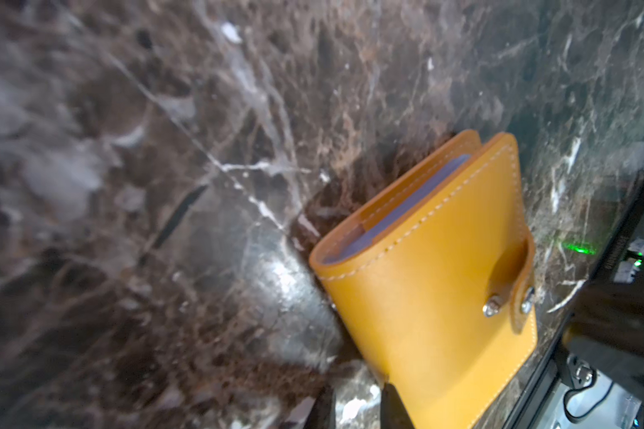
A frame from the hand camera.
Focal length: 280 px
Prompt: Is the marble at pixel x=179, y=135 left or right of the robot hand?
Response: From what I can see, left.

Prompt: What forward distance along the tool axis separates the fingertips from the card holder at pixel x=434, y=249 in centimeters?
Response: About 1.2 centimetres.

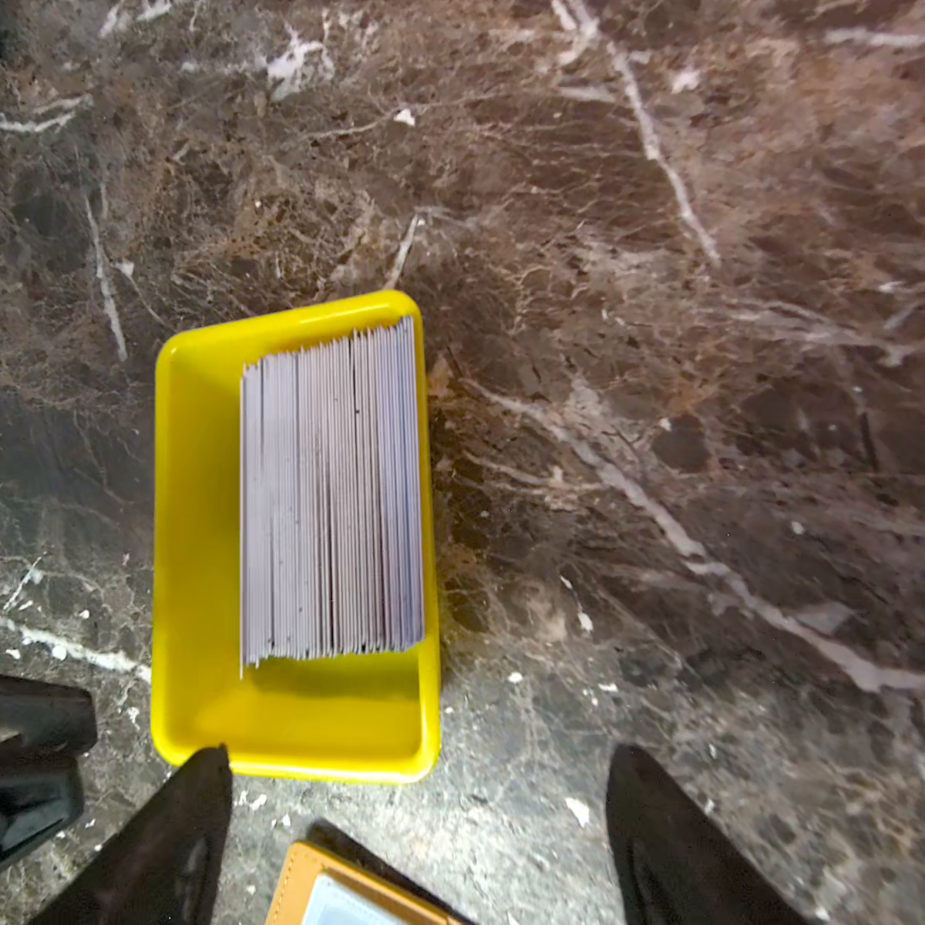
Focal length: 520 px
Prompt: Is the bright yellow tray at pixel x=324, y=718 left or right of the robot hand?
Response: From what I can see, left.

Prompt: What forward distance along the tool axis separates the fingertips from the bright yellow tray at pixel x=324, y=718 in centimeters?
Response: About 6.1 centimetres.

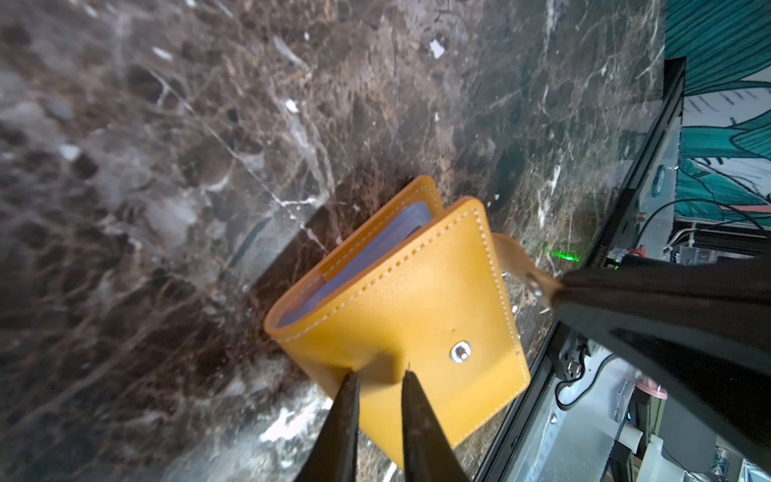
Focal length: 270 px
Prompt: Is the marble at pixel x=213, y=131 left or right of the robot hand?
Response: From what I can see, left.

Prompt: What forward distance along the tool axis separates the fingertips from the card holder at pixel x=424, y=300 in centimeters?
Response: About 0.8 centimetres.

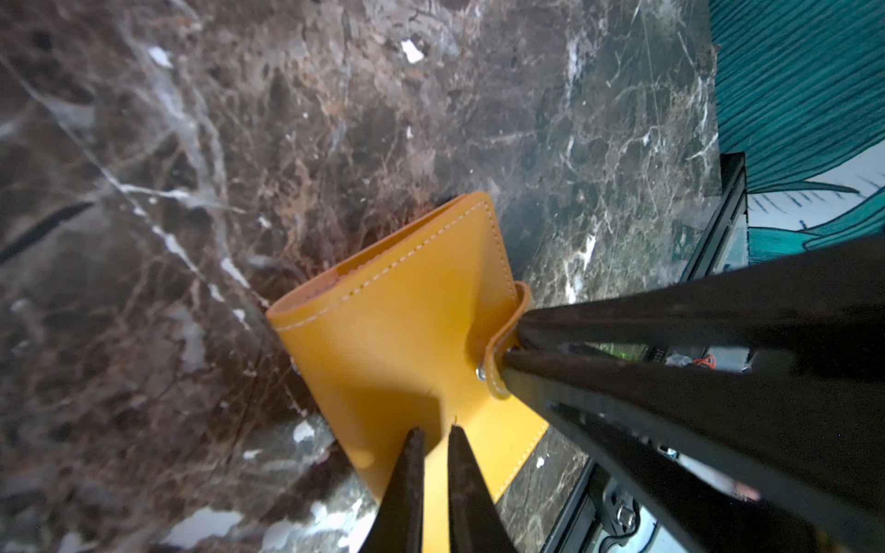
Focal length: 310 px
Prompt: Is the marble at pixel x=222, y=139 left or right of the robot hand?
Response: From what I can see, left.

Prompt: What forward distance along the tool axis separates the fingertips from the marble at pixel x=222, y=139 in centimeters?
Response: About 1.8 centimetres.

